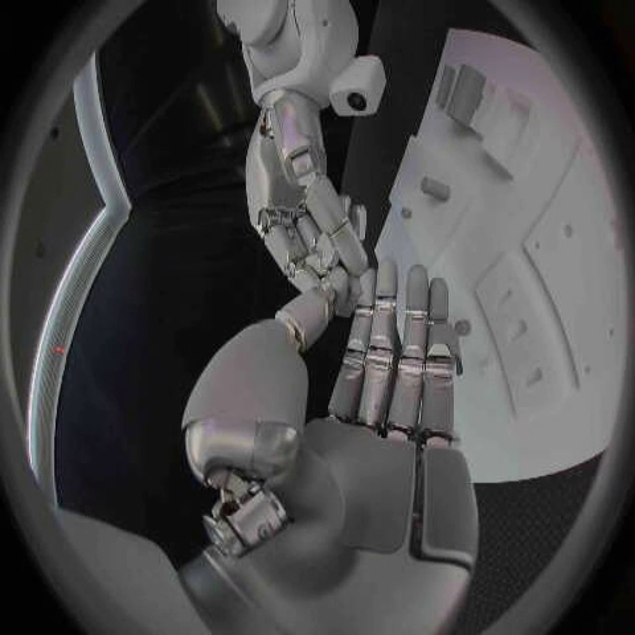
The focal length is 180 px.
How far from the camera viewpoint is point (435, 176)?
0.571 ft

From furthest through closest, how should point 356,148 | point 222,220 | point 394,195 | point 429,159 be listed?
1. point 222,220
2. point 356,148
3. point 394,195
4. point 429,159

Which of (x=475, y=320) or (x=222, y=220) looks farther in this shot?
(x=222, y=220)

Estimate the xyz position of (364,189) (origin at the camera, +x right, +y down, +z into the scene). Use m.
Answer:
(0.121, -0.279, 0.432)

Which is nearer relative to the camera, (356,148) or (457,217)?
(457,217)

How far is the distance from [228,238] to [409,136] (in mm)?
1010

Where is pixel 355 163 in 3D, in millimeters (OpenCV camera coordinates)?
(111, -389, 477)

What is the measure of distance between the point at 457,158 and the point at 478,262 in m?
0.106

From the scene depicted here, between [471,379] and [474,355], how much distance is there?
0.88 inches

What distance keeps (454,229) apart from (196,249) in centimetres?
116.9

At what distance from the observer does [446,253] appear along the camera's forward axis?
7.45 inches

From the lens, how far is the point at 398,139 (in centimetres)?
25.2

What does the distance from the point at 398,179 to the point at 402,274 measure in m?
0.134

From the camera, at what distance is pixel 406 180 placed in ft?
0.763

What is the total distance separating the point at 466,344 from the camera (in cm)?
16.5

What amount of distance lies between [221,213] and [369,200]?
103.0cm

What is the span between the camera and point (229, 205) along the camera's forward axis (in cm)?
104.4

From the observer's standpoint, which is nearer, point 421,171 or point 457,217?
point 457,217

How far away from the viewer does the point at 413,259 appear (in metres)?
0.259

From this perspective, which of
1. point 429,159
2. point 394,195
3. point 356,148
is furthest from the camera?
point 356,148

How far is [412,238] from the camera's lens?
0.797ft

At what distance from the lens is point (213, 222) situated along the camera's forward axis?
97.2cm

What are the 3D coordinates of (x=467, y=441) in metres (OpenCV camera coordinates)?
(0.176, 0.117, 0.149)
